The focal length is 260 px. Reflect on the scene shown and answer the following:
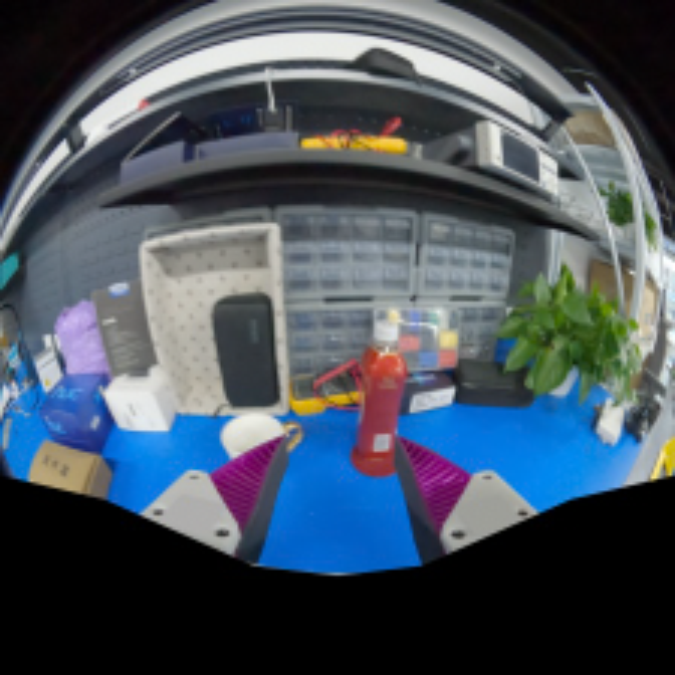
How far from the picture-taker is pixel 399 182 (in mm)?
444

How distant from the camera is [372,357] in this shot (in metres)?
0.34

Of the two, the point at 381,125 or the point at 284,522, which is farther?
the point at 381,125

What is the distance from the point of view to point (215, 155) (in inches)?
13.65

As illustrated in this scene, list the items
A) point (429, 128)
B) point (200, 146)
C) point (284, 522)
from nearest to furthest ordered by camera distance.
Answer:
1. point (284, 522)
2. point (200, 146)
3. point (429, 128)

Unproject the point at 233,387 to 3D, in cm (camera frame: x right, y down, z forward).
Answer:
(-20.0, 9.7, 46.5)

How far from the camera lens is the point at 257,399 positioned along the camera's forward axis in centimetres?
48.4

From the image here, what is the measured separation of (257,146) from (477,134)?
0.38 m

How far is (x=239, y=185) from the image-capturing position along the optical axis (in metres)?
0.49

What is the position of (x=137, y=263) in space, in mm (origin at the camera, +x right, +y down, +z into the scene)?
(-580, -207, 564)

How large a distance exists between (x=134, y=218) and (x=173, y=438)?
0.60 m

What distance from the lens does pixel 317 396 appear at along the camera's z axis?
0.49 meters

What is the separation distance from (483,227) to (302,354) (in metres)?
0.51

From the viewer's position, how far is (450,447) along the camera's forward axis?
0.41m

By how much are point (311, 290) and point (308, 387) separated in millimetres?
192

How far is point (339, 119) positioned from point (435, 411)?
739 millimetres

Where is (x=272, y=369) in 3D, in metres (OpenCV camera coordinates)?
(-0.120, 0.060, 0.464)

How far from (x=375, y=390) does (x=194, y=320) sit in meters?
0.38

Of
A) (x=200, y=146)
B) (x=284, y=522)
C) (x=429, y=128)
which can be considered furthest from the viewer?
(x=429, y=128)

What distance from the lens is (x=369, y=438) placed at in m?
0.37

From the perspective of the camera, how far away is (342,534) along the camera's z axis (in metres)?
0.27

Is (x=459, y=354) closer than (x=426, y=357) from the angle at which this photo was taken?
No

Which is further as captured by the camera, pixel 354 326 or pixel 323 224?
pixel 354 326
